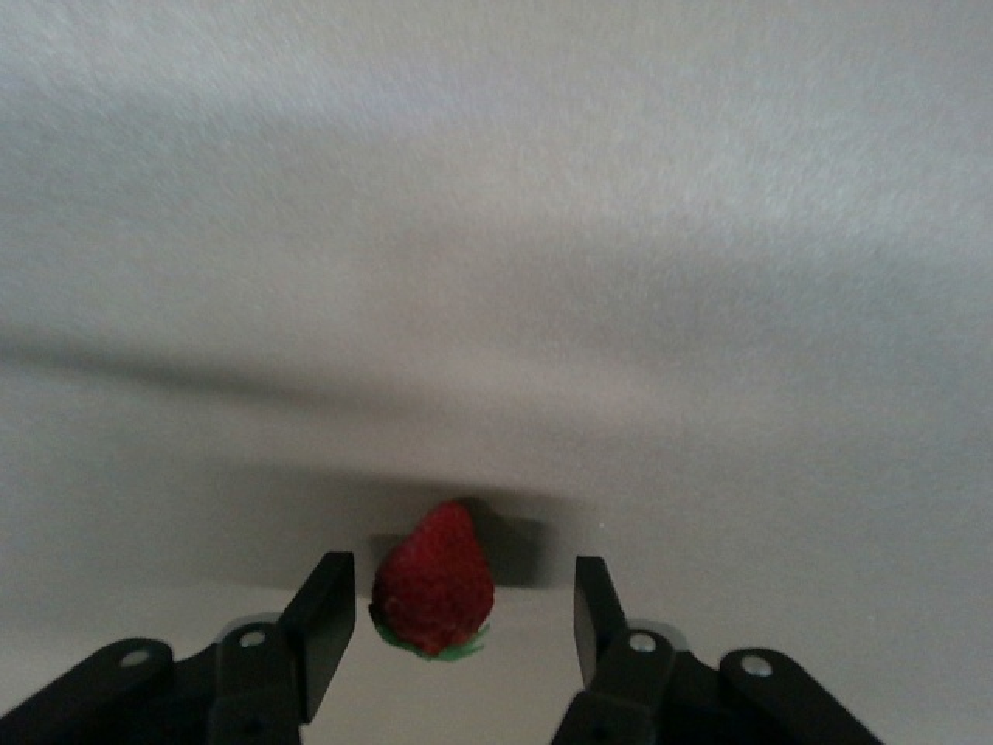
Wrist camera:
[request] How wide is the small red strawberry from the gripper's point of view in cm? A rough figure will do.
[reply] 3
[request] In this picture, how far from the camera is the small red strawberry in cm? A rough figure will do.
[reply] 14
